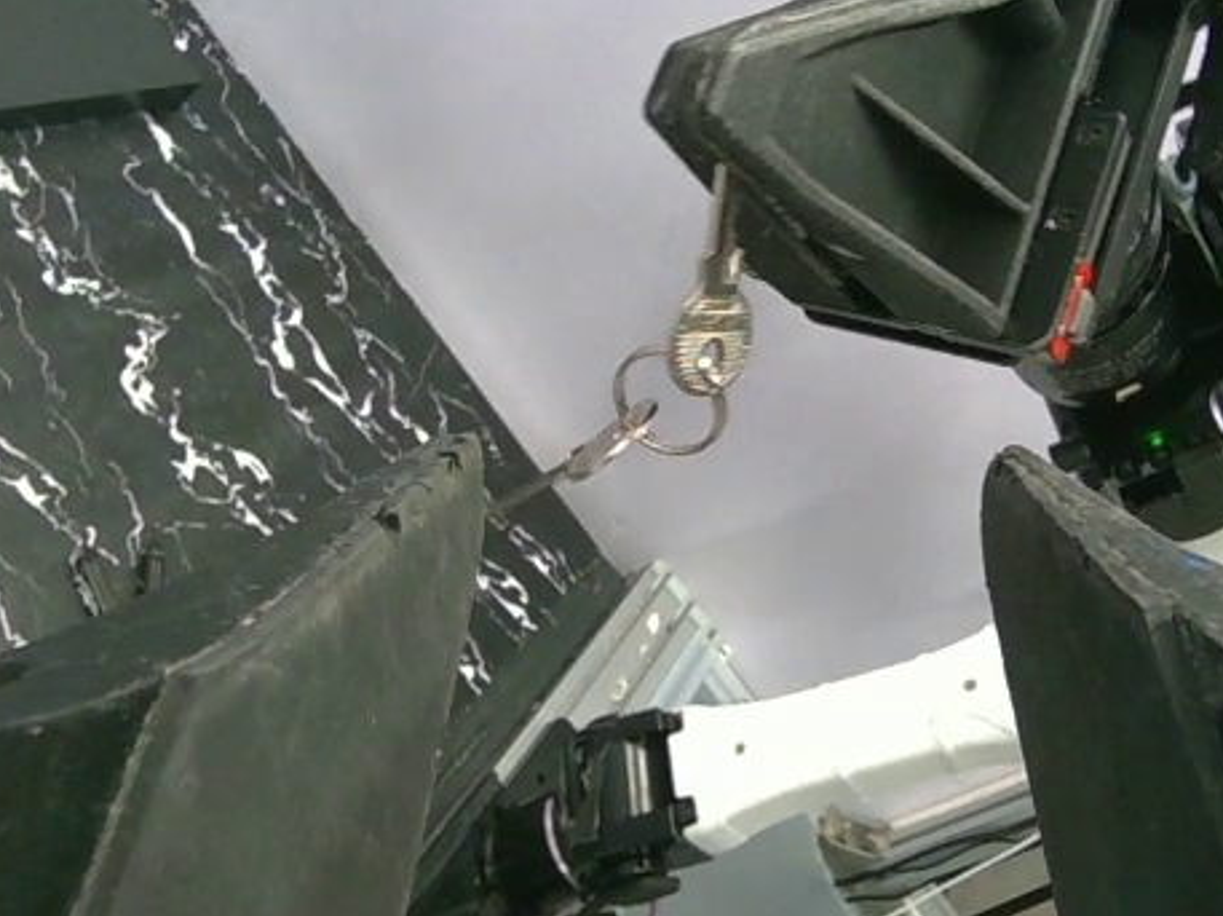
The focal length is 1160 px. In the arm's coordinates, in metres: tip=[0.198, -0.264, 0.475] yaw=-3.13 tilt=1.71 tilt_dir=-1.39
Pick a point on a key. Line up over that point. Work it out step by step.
Key: at (713, 314)
Where the gripper would land: left of the picture
Gap right in the picture ≈ 0.000 m
Gap up in the picture ≈ 0.035 m
Picture right, in the arm's axes = (cos(yaw), sin(yaw)) = (cos(-3.13), sin(-3.13)) = (-1.000, -0.012)
Picture up, in the arm's axes = (-sin(yaw), cos(yaw)) = (0.012, -1.000)
Move = gap right * picture right + gap up * picture up = 0.000 * (-1.000, -0.012) + 0.035 * (0.012, -1.000) = (0.000, -0.035) m
Target = tip + move = (0.198, -0.264) + (0.000, -0.035) = (0.198, -0.299) m
Distance to move = sqrt(0.000^2 + (-0.035)^2) = 0.035 m
Already lined up (within 0.02 m)? 0.035 >= 0.02, so no
